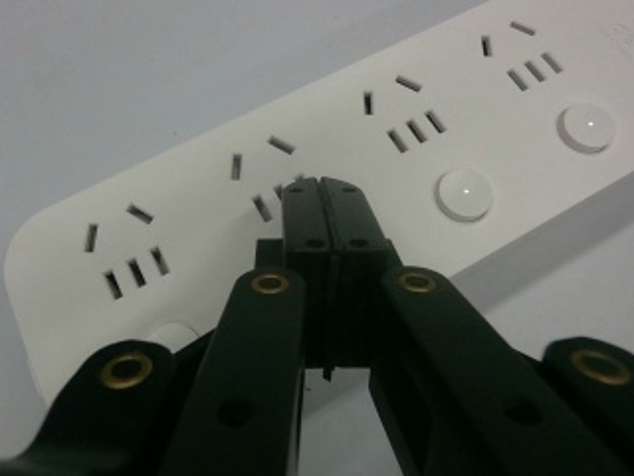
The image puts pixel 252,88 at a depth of 0.16m.
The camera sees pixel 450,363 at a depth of 0.06m.
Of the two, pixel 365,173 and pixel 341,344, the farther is pixel 365,173.
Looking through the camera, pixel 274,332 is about 0.06m away.
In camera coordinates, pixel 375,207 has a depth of 0.11m.
